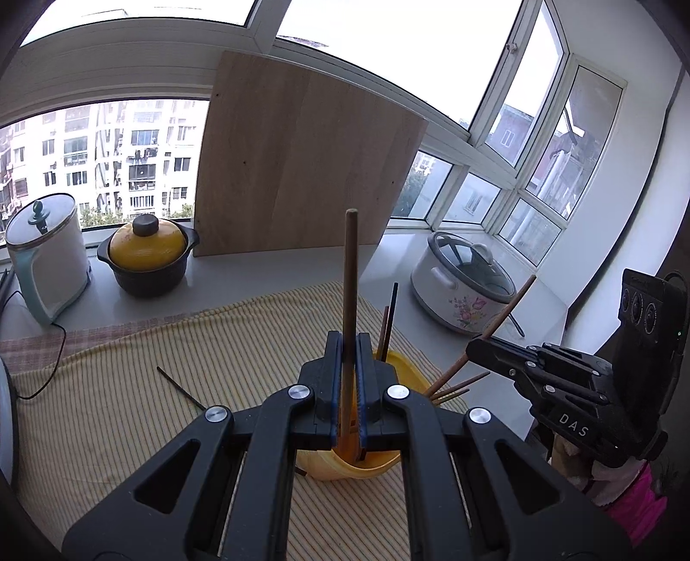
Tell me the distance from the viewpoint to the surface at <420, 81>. About 25.0 inches
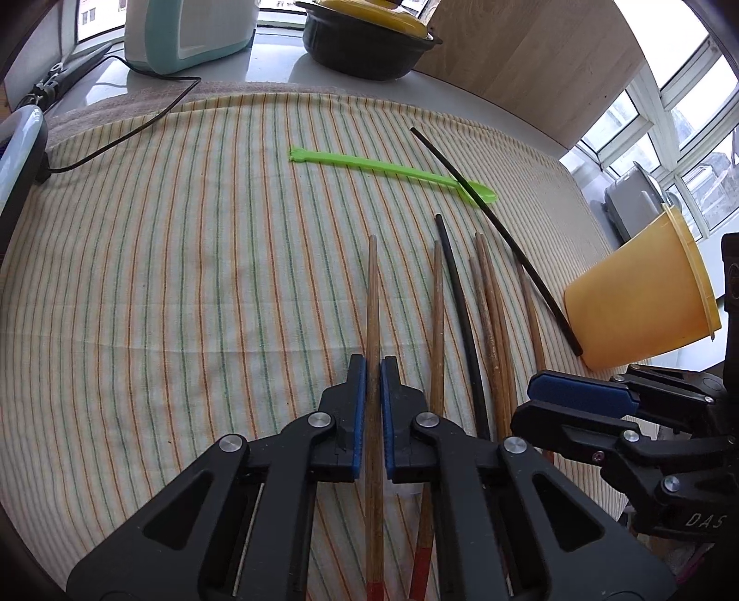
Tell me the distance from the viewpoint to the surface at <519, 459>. About 2.3 inches
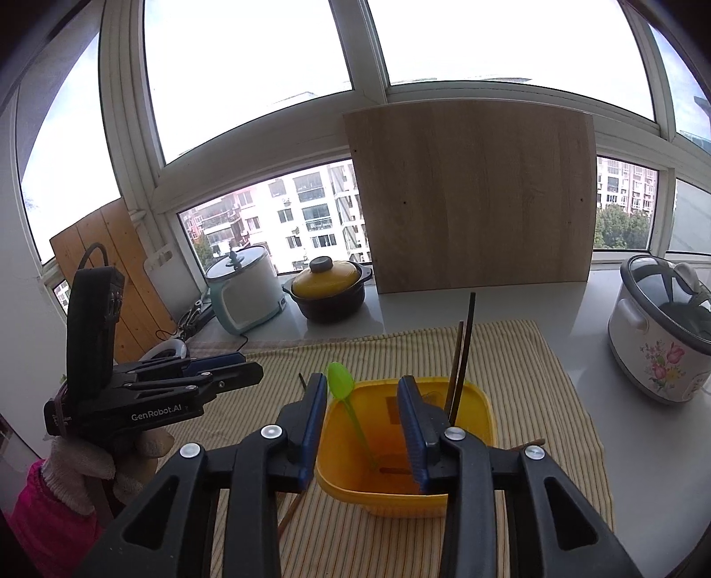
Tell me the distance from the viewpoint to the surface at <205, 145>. About 20.6 inches
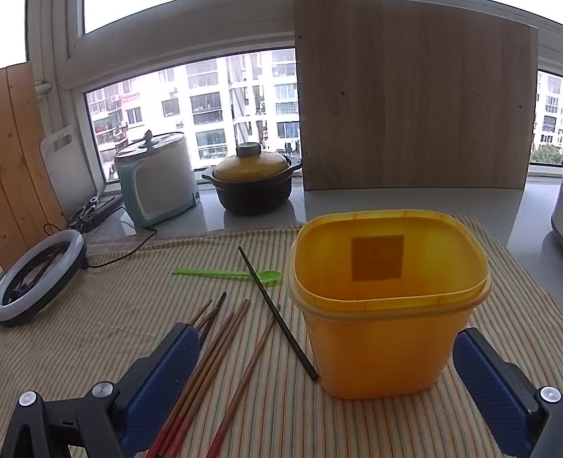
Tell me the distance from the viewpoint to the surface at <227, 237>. About 20.5 inches
